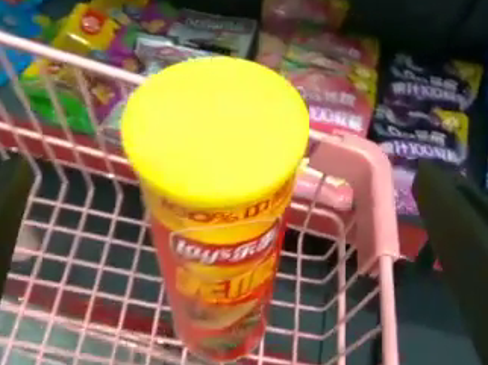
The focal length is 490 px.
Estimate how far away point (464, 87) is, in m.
0.614
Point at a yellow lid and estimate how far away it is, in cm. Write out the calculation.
Position in the image: (215, 115)
Edges: (122, 139), (308, 125)
Size in pixels = sqrt((308 - 122)^2 + (139 - 125)^2) = 187 px
True size: about 6.9 cm
Depth = focal length * true size / size in pixels = 490 * 6.9 / 187 = 18.1 cm
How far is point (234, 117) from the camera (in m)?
0.186
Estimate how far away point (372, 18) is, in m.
0.649
